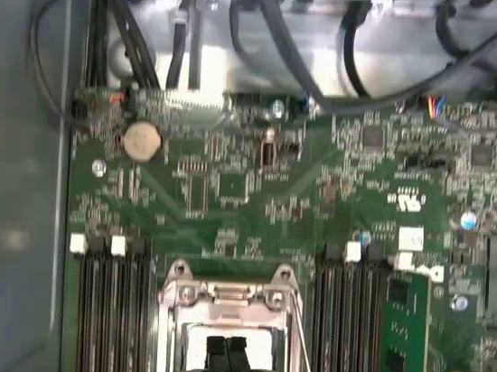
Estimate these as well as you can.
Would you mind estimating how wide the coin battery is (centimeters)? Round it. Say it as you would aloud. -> Two centimetres.
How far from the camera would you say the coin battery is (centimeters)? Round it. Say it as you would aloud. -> Nineteen centimetres.
